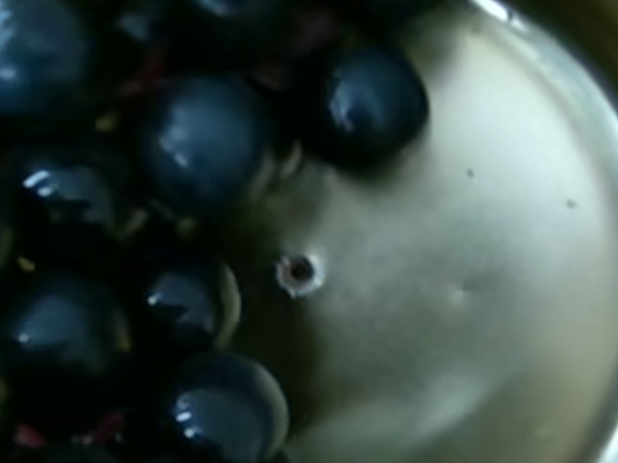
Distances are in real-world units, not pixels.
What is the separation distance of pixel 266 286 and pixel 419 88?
4.4 cm

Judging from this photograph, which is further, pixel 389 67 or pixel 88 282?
pixel 389 67

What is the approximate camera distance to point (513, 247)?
13.1 centimetres

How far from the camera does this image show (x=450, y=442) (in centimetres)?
13.3

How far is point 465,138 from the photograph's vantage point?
0.132 metres

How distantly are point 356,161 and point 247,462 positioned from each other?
5.5 centimetres

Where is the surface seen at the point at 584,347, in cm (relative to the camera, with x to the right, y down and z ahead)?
(4.6, 2.0, 13.0)

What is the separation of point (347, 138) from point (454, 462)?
2.38 inches

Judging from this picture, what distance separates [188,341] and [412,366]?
0.049m

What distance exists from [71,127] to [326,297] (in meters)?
0.060

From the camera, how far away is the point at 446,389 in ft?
0.438

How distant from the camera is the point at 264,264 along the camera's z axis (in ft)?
0.450

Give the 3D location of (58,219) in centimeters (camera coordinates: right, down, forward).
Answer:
(-3.1, -0.2, 9.0)

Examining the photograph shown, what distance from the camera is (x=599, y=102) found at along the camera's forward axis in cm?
12.9

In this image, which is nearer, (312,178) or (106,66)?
(106,66)

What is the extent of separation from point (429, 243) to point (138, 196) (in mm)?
57

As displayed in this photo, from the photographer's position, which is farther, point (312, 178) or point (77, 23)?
point (312, 178)

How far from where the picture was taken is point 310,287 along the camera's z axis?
137 mm

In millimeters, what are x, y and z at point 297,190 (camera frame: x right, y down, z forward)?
(-2, -7, 136)

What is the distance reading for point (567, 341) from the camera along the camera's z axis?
0.130 m

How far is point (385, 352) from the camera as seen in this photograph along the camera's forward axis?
0.135m
